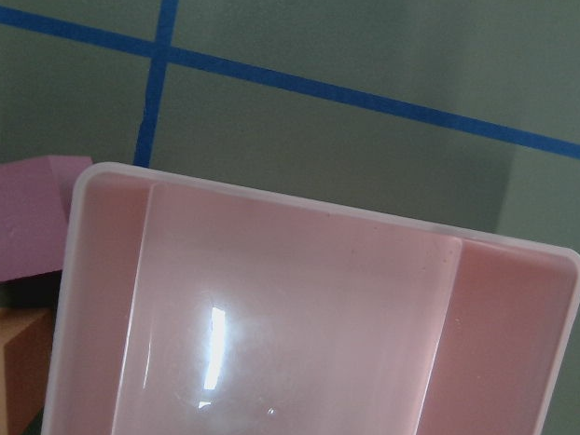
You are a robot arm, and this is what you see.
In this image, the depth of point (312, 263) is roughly 29.4 cm.
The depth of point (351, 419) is 31.1 cm.
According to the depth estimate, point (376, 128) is 29.3 cm from the camera.
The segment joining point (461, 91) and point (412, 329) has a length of 17.0 cm.
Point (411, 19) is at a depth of 28.5 cm.
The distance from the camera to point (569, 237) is 31.8 cm.
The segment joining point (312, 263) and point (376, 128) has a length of 10.2 cm.
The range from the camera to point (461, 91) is 29.5 cm.
